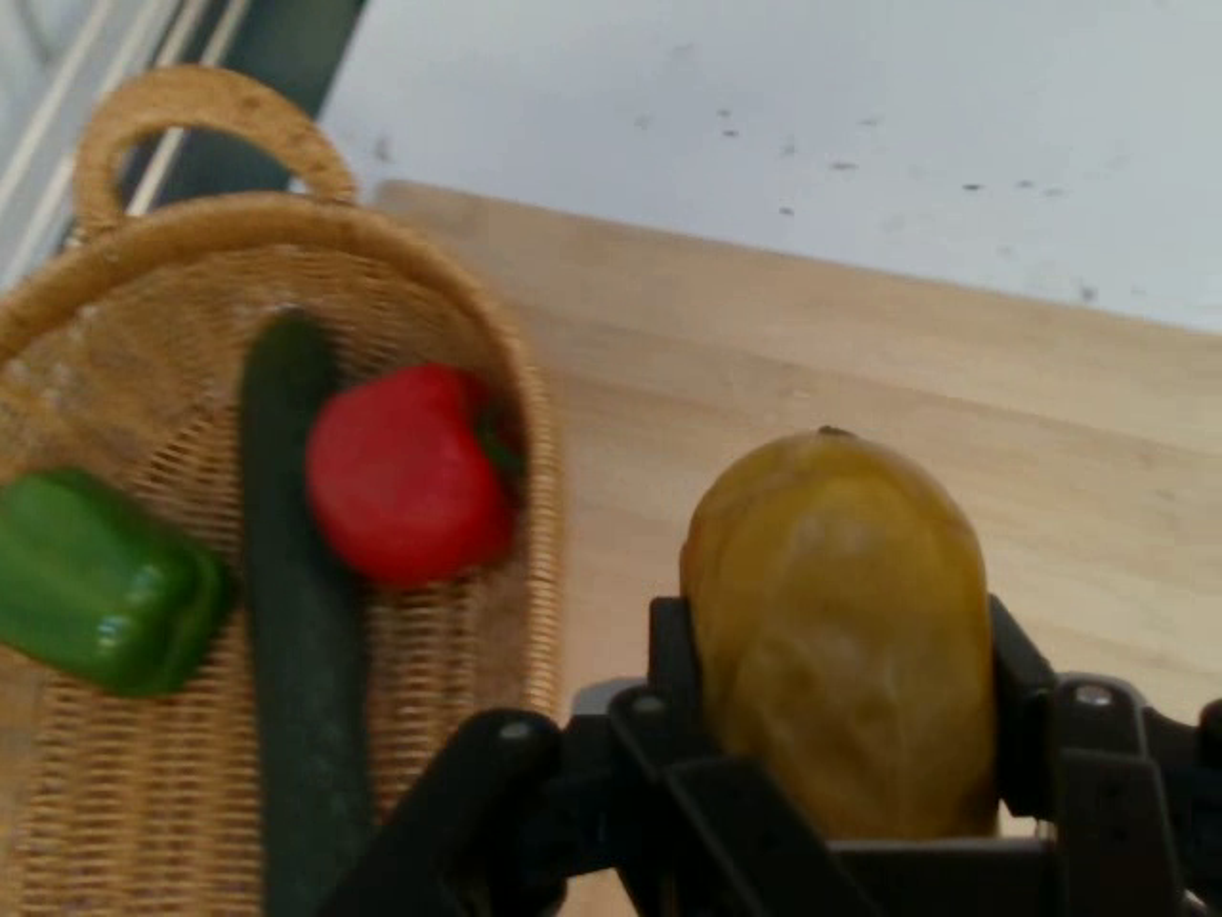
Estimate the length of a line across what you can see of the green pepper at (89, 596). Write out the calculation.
True span ≈ 5.9 cm
Endpoints: (53, 666), (137, 505)
Apparent span = √((137 - 53)² + (666 - 505)²) = 182 px
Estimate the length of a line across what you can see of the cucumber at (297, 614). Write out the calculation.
True span ≈ 3.6 cm
Endpoints: (249, 617), (360, 611)
Apparent span = √((360 - 249)² + (617 - 611)²) = 111 px
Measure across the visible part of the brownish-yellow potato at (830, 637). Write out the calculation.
True span ≈ 3.8 cm
Endpoints: (700, 648), (987, 625)
Apparent span = √((987 - 700)² + (648 - 625)²) = 288 px
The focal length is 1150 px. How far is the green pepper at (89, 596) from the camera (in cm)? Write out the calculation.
Depth = focal length · true span / apparent span = 1150 · 5.9 / 182 = 37.3 cm
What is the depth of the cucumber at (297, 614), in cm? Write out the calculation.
Depth = focal length · true span / apparent span = 1150 · 3.6 / 111 = 37.3 cm
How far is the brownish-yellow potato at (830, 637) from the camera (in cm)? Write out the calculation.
Depth = focal length · true span / apparent span = 1150 · 3.8 / 288 = 15.2 cm
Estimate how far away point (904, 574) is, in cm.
15.1
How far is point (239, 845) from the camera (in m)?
0.405
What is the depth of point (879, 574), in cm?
15.0
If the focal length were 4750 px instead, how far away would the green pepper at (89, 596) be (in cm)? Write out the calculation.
Depth = focal length · true span / apparent span = 4750 · 5.9 / 182 = 154.0 cm
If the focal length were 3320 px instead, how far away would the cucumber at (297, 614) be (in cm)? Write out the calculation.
Depth = focal length · true span / apparent span = 3320 · 3.6 / 111 = 107.7 cm
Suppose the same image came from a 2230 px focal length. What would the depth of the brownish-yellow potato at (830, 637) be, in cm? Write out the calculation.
Depth = focal length · true span / apparent span = 2230 · 3.8 / 288 = 29.4 cm
